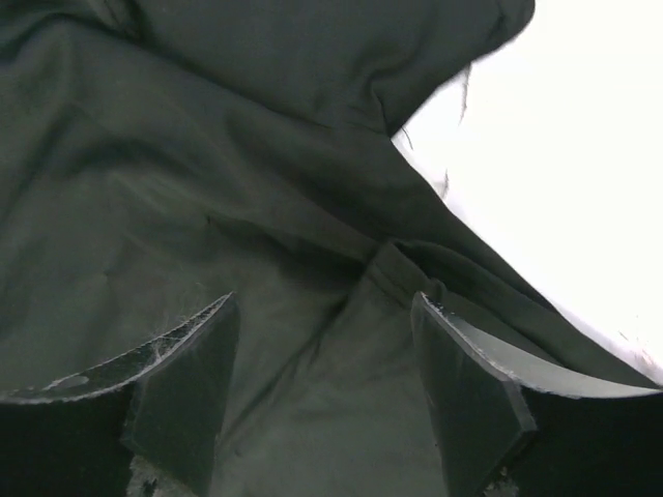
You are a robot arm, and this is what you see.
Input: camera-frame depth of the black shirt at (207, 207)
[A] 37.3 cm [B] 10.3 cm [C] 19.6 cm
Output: C
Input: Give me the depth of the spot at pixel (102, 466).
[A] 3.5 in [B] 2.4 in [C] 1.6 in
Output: B
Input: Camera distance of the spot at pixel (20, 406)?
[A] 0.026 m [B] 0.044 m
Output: B
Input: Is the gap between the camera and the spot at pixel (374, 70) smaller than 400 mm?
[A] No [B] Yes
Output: B
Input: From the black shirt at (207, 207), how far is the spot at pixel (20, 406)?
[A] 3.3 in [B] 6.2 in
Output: B
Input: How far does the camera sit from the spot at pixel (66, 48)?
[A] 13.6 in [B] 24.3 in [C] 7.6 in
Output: C
